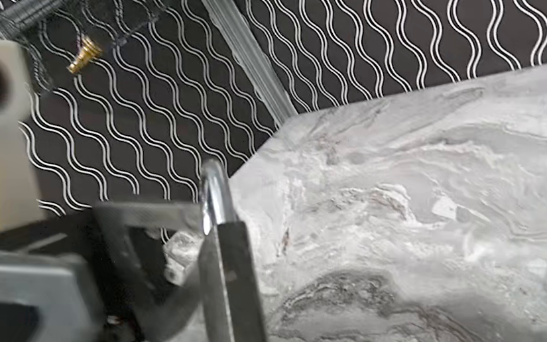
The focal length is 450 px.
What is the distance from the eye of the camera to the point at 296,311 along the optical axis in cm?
40.4

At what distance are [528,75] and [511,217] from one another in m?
0.227

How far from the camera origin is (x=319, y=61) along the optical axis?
0.810 meters

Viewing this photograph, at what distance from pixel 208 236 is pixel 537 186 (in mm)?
346

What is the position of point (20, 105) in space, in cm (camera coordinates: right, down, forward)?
(-10.6, -2.5, 18.5)

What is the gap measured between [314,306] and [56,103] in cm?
53.9

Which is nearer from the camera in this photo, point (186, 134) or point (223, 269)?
point (223, 269)

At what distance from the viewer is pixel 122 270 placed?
0.640ft

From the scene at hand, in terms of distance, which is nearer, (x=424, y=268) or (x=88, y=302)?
(x=88, y=302)

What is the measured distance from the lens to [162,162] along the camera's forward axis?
808mm

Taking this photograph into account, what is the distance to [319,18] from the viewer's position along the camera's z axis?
75.5 cm

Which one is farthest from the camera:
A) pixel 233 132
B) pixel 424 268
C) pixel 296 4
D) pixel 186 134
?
pixel 233 132

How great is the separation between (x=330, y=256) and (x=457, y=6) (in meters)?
0.355

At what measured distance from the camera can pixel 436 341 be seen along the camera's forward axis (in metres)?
0.298

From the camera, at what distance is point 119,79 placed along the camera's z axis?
0.768 metres

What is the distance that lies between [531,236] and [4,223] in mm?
332

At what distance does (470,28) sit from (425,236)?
32.2 centimetres

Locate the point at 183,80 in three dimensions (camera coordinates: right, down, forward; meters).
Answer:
(-0.171, -0.155, 0.837)

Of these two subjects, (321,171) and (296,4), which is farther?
(296,4)

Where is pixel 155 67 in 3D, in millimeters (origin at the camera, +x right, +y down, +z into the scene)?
(-214, -170, 806)

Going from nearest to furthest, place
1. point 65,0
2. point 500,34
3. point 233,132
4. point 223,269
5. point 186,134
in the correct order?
point 223,269 < point 500,34 < point 65,0 < point 186,134 < point 233,132

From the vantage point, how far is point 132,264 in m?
0.192

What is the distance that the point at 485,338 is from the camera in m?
0.279
